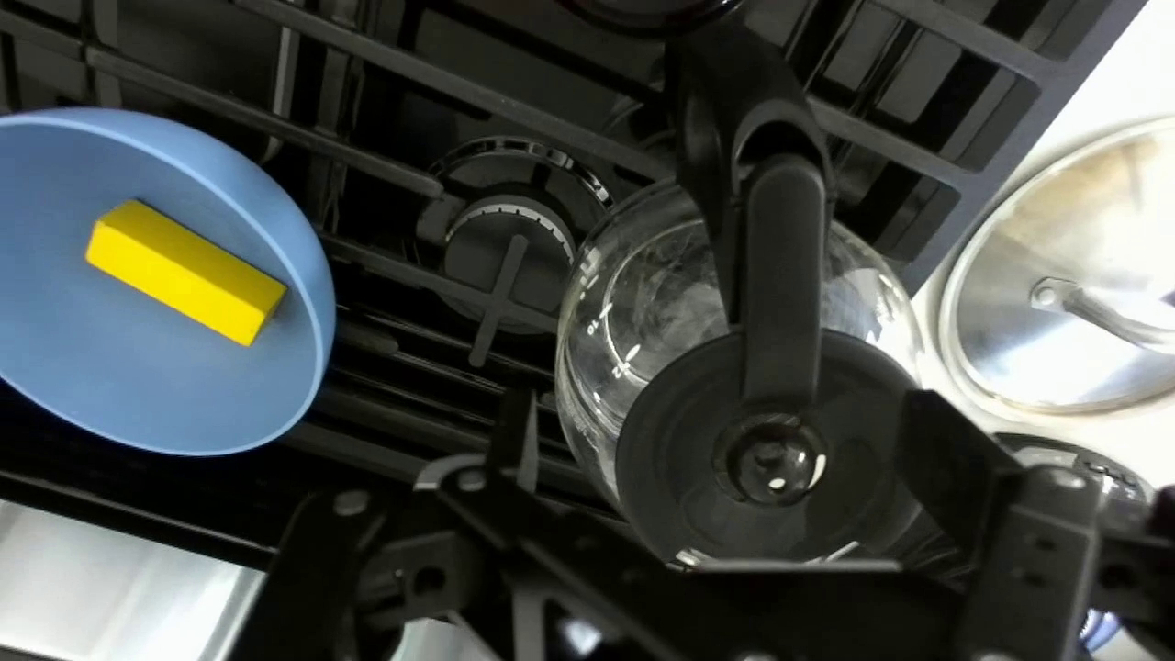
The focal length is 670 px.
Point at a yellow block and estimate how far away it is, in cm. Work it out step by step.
Pixel: (184, 271)
Opposite edges: (164, 303), (202, 238)
Size in the image = √((202 − 164)² + (303 − 238)²) = 75 px
Actual size ≈ 3.6 cm
Depth = focal length × actual size ÷ size in the image = 670 × 3.6 ÷ 75 = 32.2 cm
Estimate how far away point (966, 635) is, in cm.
7.3
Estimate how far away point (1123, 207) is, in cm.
33.2
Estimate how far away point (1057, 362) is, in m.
0.390
